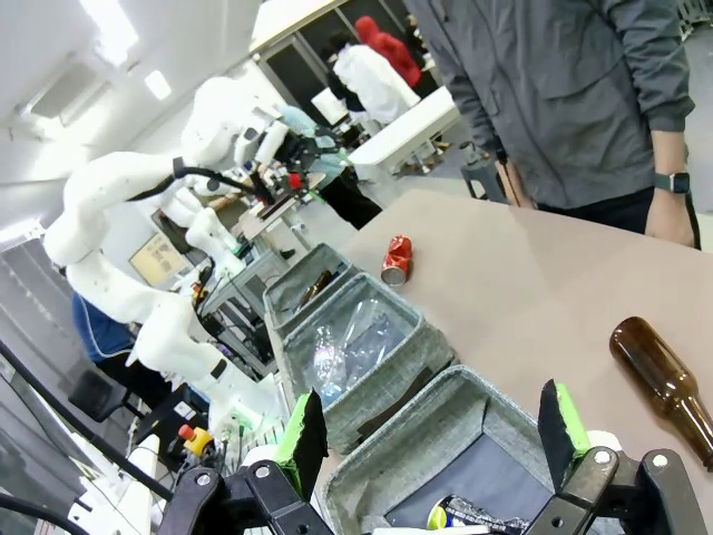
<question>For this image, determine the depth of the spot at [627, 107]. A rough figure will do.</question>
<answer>18 in.</answer>
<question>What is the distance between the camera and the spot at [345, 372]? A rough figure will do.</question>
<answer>The depth is 26 in.</answer>
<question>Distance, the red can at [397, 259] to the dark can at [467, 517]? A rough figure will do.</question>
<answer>Somewhere around 22 in.</answer>
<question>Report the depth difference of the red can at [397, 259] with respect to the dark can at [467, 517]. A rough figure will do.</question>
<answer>About 19 in further away.</answer>
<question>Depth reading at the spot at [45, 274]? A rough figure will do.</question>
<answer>Depth: 151 in.</answer>
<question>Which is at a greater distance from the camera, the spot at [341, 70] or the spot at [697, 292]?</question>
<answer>The spot at [341, 70] is further away.</answer>
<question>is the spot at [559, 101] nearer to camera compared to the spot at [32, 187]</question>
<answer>yes</answer>
